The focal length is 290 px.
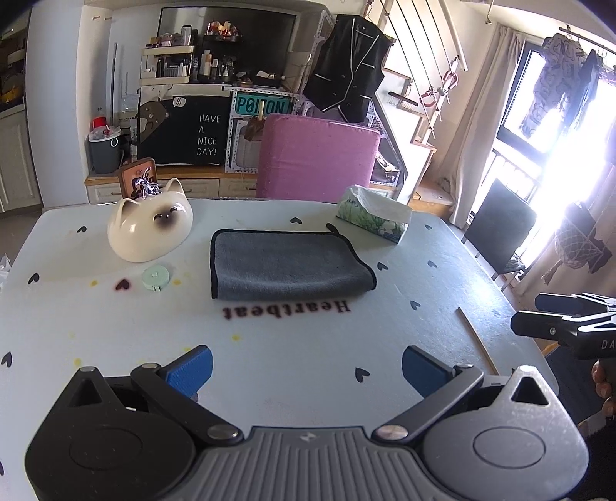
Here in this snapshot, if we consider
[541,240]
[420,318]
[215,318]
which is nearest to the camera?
[215,318]

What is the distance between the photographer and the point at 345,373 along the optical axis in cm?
41.3

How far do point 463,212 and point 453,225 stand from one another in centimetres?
17.9

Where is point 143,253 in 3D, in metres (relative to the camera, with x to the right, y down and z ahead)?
(-0.293, -0.049, 0.456)

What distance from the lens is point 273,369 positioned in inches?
15.49

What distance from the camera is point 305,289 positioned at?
1.616ft

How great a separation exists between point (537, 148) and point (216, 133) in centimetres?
267.8

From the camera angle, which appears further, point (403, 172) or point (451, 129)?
point (451, 129)

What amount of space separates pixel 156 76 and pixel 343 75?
3.761 feet

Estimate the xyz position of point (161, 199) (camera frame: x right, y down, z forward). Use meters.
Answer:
(-0.259, -0.145, 0.450)

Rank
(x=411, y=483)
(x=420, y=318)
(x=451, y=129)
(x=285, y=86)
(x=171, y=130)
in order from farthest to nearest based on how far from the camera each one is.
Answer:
(x=451, y=129)
(x=285, y=86)
(x=171, y=130)
(x=420, y=318)
(x=411, y=483)

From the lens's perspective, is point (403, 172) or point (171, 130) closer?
point (171, 130)

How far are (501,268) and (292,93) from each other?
1.680 metres

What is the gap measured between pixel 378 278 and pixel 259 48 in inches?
75.33

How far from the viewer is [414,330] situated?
50.5 centimetres

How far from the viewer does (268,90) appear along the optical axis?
147.1 cm

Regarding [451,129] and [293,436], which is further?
[451,129]

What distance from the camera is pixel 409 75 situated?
151.8 centimetres

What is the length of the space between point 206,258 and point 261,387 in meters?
0.269

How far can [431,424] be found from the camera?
6.3cm

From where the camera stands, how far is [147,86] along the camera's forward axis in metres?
1.251

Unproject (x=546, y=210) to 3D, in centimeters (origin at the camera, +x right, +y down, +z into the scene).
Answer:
(210.7, -61.3, 180.7)

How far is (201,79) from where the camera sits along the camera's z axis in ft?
4.460
